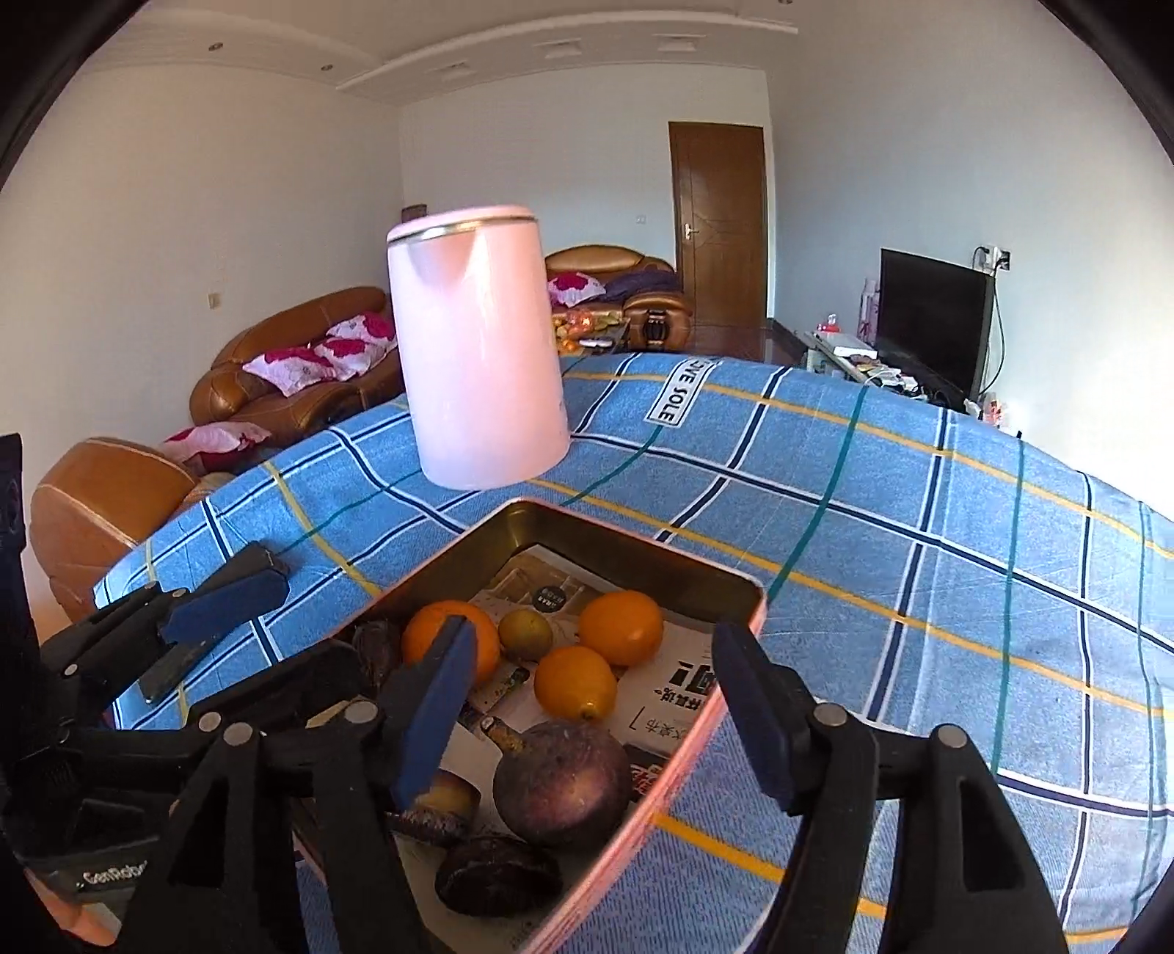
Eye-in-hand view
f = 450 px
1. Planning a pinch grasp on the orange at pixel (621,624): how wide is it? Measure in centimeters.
3.8 cm
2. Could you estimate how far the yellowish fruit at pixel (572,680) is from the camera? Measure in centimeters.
17.0 cm
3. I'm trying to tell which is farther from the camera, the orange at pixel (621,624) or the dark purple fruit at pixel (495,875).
The orange
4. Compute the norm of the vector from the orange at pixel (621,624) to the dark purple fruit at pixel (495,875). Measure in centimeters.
11.8 cm
